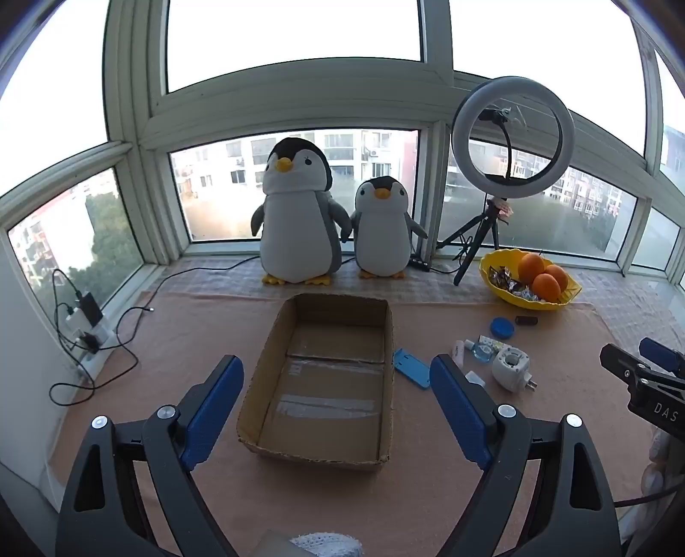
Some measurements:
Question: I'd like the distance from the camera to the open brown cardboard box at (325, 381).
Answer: 0.37 m

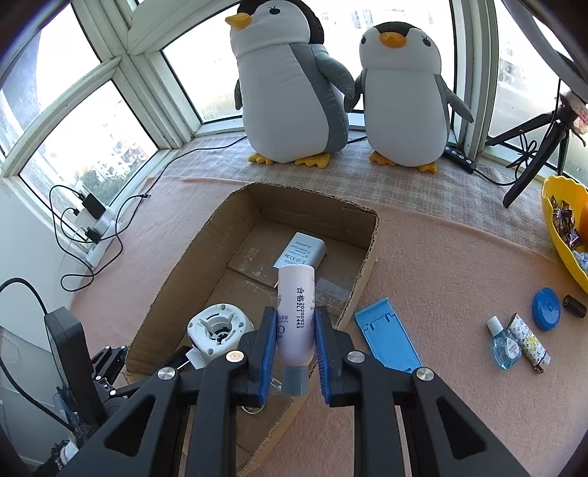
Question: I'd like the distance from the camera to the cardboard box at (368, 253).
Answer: 0.16 m

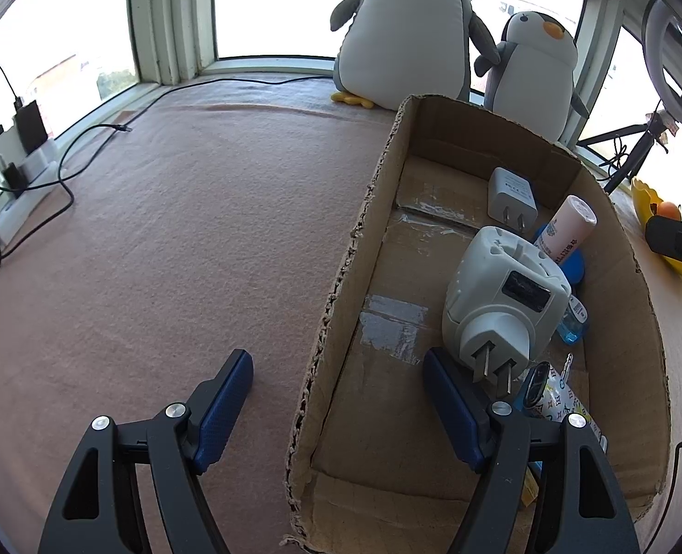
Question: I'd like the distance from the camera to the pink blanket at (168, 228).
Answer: 0.17 m

